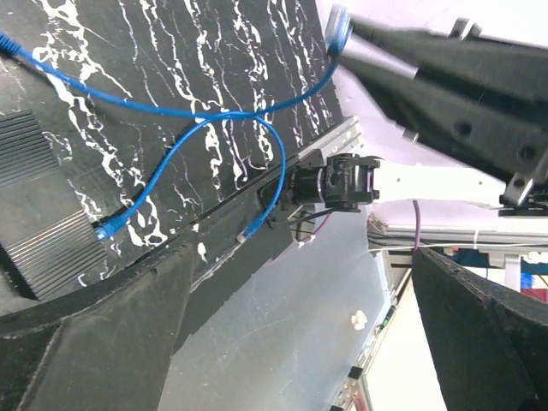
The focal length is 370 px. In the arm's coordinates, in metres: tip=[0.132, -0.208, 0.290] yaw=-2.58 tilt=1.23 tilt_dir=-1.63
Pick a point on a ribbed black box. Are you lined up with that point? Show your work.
Ribbed black box: pixel (14, 194)
Going straight down, the gripper lands at: (19, 230)
Error right in the image ≈ -0.003 m
Error up in the image ≈ 0.028 m
Image right, in the arm's axes = (cos(yaw), sin(yaw)) = (cos(-2.58), sin(-2.58)) = (-0.846, -0.533)
Image up, in the arm's axes = (-sin(yaw), cos(yaw)) = (0.533, -0.846)
Move = error right · image right + error up · image up = -0.003 · (-0.846, -0.533) + 0.028 · (0.533, -0.846) = (0.017, -0.022) m
Target = tip + move = (0.132, -0.208) + (0.017, -0.022) = (0.149, -0.230) m
Distance to move = √(0.017² + (-0.022)²) = 0.028 m
Lined up (within 0.02 m)? 0.028 ≥ 0.02, so no
